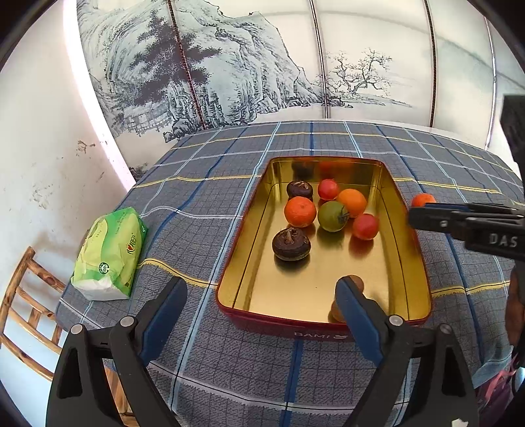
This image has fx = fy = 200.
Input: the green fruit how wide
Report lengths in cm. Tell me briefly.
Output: From the image, the width of the green fruit is estimated at 3.6 centimeters.
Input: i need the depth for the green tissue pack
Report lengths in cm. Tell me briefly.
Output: The green tissue pack lies at roughly 20.4 centimeters from the camera.
